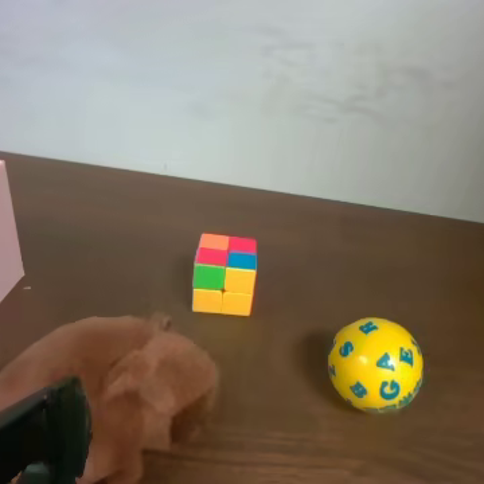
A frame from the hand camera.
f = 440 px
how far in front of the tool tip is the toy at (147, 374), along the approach 10.5 centimeters
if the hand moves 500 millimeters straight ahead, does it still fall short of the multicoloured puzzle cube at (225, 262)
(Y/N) N
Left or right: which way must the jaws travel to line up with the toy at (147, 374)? left
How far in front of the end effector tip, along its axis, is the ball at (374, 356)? 15.1 centimeters
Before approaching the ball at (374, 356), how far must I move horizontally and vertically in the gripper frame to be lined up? 4.8 centimeters right, 11.2 centimeters down
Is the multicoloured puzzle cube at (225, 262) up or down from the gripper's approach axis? down
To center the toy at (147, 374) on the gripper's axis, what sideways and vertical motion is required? 7.9 centimeters left, 8.7 centimeters down
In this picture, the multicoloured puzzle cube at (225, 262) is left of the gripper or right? left
